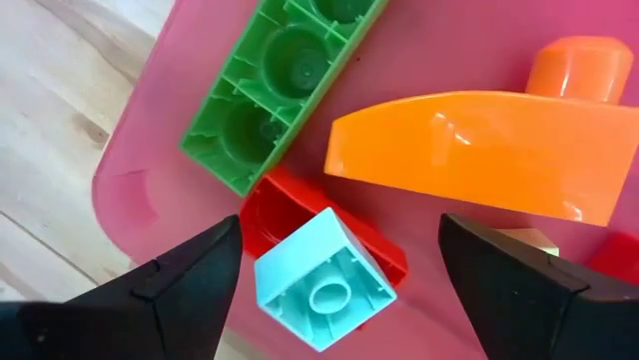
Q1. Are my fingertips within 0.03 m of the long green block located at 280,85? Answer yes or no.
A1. no

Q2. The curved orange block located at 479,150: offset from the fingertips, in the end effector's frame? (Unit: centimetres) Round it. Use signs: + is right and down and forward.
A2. (4, -3, 1)

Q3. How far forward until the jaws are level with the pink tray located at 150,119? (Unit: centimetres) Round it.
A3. 6

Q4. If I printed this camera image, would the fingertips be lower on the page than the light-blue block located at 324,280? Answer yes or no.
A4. no

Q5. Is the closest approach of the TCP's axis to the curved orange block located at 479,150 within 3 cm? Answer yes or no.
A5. no

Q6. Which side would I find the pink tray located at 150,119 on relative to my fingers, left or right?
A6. left

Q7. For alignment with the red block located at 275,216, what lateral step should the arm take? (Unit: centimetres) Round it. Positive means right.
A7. -3

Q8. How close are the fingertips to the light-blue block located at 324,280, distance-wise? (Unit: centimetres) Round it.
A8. 2

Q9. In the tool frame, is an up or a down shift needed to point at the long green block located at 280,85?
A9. up

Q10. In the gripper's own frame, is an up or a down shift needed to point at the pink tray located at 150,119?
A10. up

